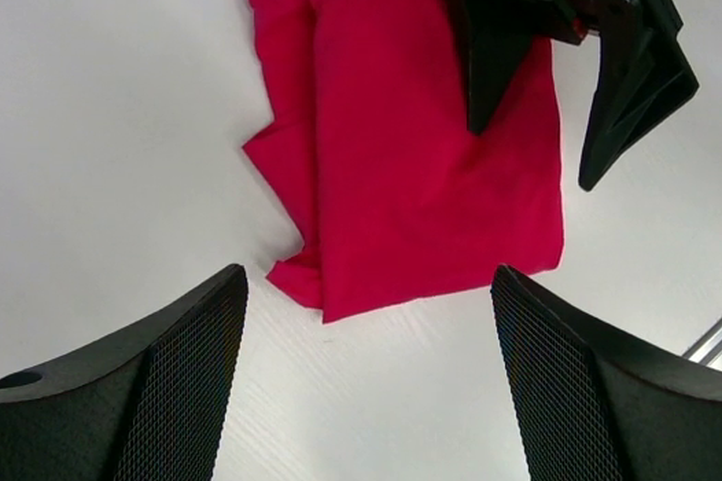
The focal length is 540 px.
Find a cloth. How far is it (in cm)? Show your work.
Pixel: (408, 206)
Endpoints: (250, 140), (558, 130)
Size in the image = √((558 - 250)² + (140 - 130)²) = 308 px
Actual size ≈ 21.2 cm
Distance = focal length × actual size / size in the image = 540 × 21.2 / 308 = 37.2 cm
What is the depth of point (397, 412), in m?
0.413
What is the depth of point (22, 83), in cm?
33.9
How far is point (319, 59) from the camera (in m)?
0.338
